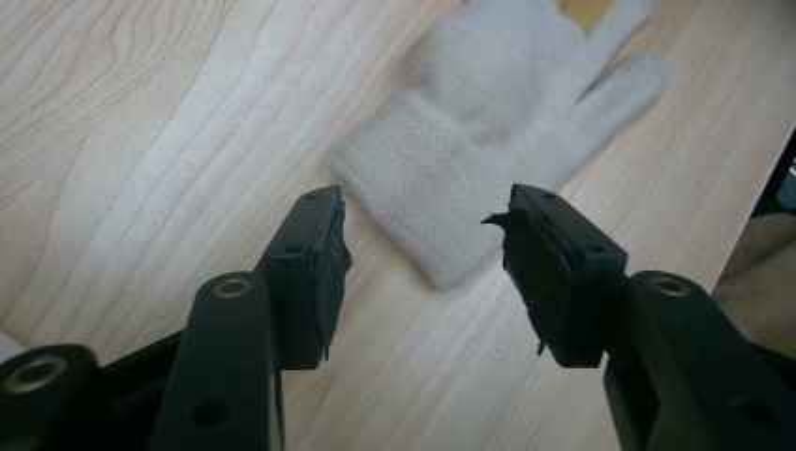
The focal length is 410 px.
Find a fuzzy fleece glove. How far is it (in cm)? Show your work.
Pixel: (502, 119)
Edges: (433, 30), (573, 174)
Size in pixels = sqrt((573 - 433)^2 + (174 - 30)^2) = 201 px
True size: about 9.1 cm
Depth = focal length * true size / size in pixels = 410 * 9.1 / 201 = 18.6 cm
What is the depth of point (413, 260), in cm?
17.4
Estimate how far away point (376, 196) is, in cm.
16.0
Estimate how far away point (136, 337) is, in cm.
15.0
